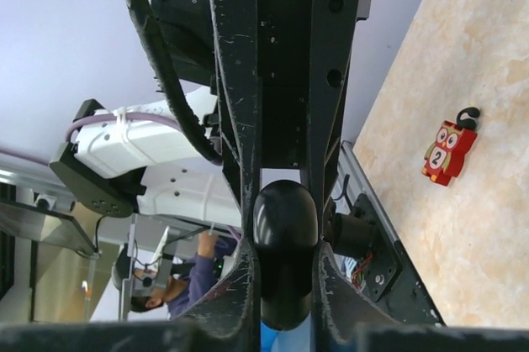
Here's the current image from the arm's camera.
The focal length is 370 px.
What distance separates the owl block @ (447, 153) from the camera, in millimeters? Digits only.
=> 418
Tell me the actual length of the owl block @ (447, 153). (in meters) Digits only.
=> 0.069
